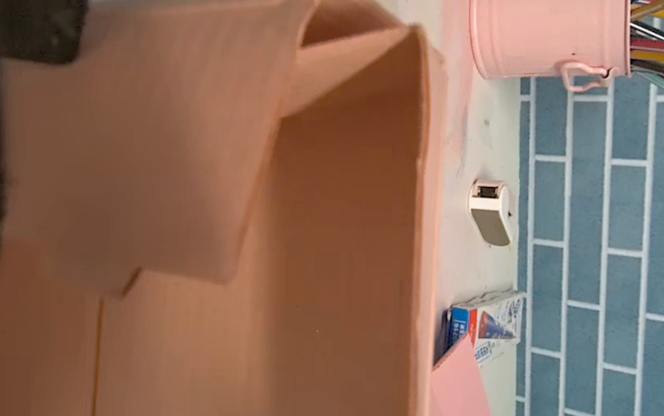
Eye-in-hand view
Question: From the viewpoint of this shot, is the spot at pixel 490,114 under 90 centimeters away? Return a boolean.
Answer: True

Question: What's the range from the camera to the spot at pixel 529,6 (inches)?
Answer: The depth is 15.1 inches.

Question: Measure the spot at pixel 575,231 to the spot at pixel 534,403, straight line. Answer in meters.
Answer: Roughly 0.210 meters.

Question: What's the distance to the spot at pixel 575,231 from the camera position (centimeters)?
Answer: Approximately 59.1 centimeters.

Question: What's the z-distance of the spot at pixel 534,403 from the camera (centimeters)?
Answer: The depth is 65.8 centimeters.

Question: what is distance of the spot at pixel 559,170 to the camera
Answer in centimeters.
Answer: I'd estimate 58.9 centimeters.

